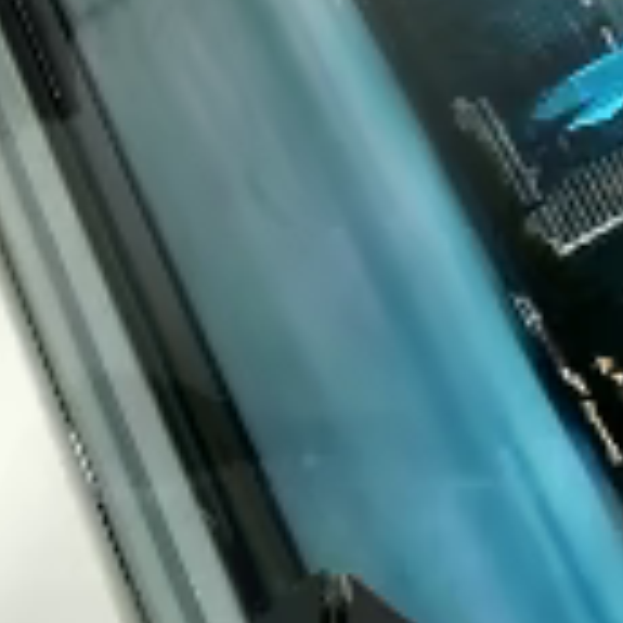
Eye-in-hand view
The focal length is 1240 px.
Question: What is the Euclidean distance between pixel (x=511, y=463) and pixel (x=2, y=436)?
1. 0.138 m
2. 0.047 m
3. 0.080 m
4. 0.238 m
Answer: 4. 0.238 m

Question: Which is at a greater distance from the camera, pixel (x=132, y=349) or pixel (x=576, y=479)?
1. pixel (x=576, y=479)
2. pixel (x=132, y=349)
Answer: 2. pixel (x=132, y=349)

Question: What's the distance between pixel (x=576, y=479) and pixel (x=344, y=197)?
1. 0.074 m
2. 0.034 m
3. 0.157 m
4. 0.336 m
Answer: 3. 0.157 m

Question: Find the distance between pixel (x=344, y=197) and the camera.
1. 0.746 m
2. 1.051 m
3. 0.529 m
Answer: 3. 0.529 m

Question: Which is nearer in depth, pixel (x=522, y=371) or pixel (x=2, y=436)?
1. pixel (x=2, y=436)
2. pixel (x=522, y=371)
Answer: 2. pixel (x=522, y=371)

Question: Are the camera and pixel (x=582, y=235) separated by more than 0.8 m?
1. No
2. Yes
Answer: 1. No

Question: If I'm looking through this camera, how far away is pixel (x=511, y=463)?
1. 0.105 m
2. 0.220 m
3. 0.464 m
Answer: 3. 0.464 m

